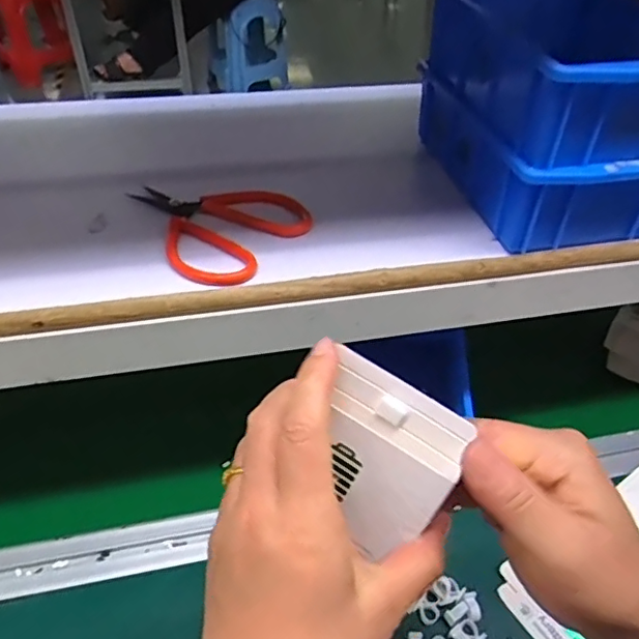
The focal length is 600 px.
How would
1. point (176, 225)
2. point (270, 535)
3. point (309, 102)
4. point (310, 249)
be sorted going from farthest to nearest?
point (309, 102)
point (310, 249)
point (176, 225)
point (270, 535)

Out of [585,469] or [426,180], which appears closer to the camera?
[585,469]

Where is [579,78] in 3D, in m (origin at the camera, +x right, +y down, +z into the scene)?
(0.133, -0.123, 0.299)

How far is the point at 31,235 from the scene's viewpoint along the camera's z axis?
0.400 m

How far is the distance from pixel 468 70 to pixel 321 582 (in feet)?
1.116

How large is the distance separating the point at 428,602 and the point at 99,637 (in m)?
0.233

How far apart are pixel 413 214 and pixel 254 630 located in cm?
31.0

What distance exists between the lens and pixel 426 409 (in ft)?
0.855

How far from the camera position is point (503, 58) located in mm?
364

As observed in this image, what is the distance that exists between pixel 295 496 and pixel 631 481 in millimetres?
373

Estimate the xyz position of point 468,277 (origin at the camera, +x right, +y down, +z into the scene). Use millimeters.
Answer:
(97, -28, 387)

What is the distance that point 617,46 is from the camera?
41.8 cm

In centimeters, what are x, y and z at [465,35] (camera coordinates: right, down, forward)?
(10.0, -19.4, 40.4)

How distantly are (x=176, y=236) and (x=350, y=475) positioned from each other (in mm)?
202

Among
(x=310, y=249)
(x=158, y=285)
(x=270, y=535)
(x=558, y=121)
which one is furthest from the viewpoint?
(x=310, y=249)

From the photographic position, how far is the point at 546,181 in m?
0.345

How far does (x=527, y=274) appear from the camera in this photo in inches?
15.69

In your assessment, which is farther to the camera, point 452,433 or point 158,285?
point 158,285

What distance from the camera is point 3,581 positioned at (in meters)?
0.460

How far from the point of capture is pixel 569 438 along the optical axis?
258 millimetres

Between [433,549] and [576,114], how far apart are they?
0.784ft

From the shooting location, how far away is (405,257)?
1.419ft

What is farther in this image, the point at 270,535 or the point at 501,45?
the point at 501,45
